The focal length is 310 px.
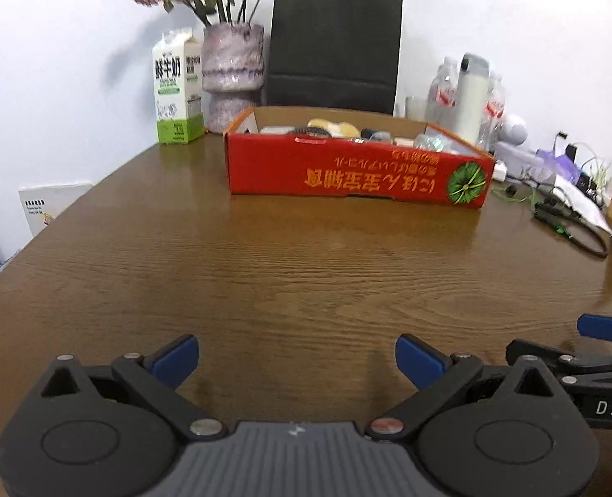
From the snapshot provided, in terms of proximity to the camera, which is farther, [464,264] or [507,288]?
[464,264]

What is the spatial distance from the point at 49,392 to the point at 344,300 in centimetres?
18.1

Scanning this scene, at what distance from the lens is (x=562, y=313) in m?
0.203

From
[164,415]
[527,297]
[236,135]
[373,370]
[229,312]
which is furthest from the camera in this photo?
[236,135]

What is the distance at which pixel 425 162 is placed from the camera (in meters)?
0.322

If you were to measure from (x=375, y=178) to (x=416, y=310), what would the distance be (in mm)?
178

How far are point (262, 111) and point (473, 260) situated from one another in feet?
1.336

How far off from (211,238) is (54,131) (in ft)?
2.893

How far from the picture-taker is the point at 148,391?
2.68 inches

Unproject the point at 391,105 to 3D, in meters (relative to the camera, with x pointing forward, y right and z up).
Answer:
(0.552, 0.170, 0.284)

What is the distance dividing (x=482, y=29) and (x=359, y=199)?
62.4cm

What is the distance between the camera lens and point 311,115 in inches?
19.66

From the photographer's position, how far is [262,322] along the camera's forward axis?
0.618 feet

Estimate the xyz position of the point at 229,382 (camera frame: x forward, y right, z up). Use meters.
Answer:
(0.150, -0.040, -0.071)

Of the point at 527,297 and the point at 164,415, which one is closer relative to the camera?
the point at 164,415

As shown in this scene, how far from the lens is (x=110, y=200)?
32.9 centimetres

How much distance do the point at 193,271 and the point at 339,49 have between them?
51.0 centimetres

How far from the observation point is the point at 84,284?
0.663ft

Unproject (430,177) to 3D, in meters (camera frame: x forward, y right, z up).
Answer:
(0.334, 0.145, 0.084)

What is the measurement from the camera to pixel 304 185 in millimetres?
337

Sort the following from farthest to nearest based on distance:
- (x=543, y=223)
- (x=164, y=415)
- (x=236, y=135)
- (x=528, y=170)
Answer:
(x=528, y=170) > (x=543, y=223) > (x=236, y=135) > (x=164, y=415)

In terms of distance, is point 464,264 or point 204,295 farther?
point 464,264

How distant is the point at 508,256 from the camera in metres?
0.272
